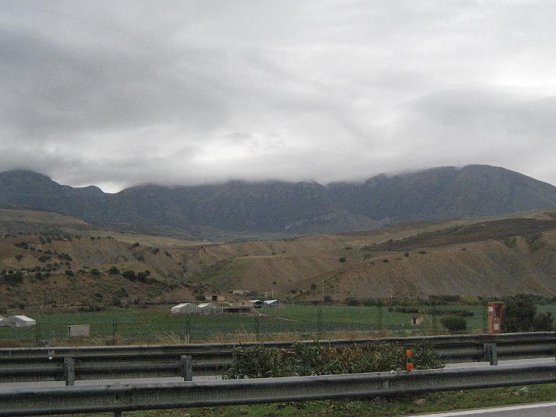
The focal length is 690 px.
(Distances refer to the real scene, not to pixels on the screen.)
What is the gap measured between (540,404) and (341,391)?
10.8 feet

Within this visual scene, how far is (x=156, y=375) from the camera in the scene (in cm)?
1477

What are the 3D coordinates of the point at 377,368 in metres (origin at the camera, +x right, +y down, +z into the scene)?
(1.73, 2.78, 12.06)

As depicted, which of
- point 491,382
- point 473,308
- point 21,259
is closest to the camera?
point 491,382

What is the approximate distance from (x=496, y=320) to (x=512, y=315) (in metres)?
11.5

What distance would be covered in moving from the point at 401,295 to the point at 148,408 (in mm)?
72377

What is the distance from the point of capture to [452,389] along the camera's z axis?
1029 cm

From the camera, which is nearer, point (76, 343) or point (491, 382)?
point (491, 382)

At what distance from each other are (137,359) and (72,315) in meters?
37.3

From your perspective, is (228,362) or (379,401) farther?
(228,362)

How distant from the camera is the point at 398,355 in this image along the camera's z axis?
1233cm

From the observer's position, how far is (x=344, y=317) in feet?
151

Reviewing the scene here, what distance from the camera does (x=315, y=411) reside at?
987 cm

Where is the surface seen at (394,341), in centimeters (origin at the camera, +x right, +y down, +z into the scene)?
(290, 332, 1724)

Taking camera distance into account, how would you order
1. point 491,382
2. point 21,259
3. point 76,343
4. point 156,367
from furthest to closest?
point 21,259 > point 76,343 > point 156,367 > point 491,382

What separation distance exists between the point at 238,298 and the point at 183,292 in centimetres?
783

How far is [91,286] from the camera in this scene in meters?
64.1

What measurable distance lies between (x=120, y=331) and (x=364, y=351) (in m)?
23.1

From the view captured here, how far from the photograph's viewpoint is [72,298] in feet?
199

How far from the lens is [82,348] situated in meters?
18.3

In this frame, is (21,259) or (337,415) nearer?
(337,415)

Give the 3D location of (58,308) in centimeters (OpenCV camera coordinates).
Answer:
(-1802, 824, 5678)

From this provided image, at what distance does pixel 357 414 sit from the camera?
984cm
